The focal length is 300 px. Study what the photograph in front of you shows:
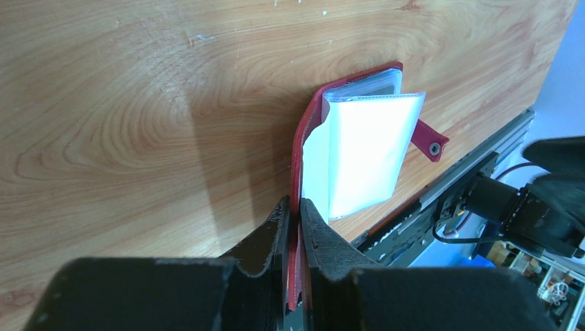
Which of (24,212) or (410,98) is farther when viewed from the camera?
(410,98)

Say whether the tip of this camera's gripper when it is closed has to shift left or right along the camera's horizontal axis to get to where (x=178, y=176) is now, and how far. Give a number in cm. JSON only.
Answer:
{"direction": "left", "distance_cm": 5.4}

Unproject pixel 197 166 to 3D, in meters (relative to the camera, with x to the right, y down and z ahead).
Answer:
(-0.048, -0.001, 0.143)

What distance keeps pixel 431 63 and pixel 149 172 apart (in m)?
0.233

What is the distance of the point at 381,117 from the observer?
17.7 centimetres

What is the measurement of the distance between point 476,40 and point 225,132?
0.277 m

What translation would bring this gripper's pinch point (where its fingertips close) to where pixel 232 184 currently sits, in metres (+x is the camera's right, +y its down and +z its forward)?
(-0.034, -0.009, 0.012)

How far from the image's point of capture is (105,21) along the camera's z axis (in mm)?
97

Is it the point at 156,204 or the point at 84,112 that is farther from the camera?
the point at 156,204

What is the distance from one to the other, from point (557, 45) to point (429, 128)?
503 mm

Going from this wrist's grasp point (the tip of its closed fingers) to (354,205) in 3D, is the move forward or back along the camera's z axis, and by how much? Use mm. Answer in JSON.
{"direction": "forward", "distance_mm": 66}

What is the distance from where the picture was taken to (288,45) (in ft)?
0.485

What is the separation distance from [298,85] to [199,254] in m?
0.109

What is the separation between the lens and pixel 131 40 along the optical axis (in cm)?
10.4

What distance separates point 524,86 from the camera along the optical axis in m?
0.483

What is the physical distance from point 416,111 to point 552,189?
83 millimetres

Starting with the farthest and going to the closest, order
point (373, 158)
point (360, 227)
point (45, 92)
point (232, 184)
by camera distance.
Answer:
point (360, 227)
point (373, 158)
point (232, 184)
point (45, 92)

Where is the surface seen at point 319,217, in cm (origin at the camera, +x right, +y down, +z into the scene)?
(0.8, 1.9, 11.3)

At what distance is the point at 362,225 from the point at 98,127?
9.37 inches

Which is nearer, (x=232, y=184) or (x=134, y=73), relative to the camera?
(x=134, y=73)

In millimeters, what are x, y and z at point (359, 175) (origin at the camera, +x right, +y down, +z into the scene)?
(41, 5, 199)

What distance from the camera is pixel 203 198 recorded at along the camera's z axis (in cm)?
15.2

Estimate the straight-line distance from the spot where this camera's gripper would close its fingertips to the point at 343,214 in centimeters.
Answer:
7.7

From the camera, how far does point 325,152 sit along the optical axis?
174mm

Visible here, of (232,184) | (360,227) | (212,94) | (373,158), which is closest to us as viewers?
(212,94)

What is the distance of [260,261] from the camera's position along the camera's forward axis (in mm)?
74

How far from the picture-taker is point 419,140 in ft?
0.728
